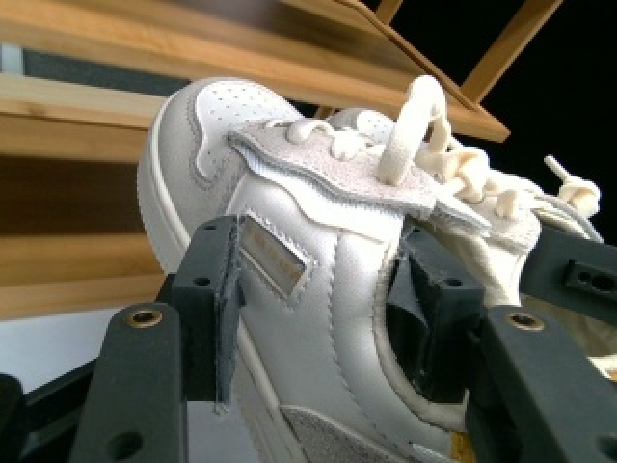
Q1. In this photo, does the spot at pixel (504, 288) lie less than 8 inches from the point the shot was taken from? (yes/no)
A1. Yes

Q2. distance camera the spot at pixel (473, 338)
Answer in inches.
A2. 3.0 inches

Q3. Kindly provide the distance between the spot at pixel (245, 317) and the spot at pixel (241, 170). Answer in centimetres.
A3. 3.8 centimetres

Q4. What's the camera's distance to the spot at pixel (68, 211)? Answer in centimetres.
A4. 31.4 centimetres

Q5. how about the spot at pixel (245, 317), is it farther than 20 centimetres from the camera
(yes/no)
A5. No

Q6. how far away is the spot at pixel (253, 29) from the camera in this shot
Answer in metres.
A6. 0.252 metres

